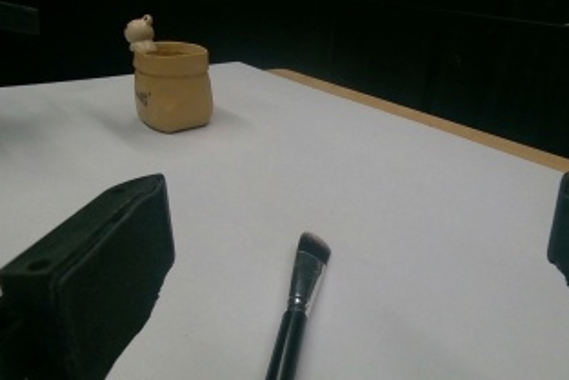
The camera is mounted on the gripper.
Distance between the makeup brush at (313, 251) and the tan pot at (171, 84) please
Answer:
238 millimetres
Is the handle at (288, 331) or is the tan pot at (171, 84) the farther one from the camera?
Answer:
The tan pot
How wide must the gripper open to fit around the tan pot at (171, 84)?
Answer:
72 millimetres
Please tell me the depth of the makeup brush at (313, 251) as seen from the camera.
Answer:
235 millimetres
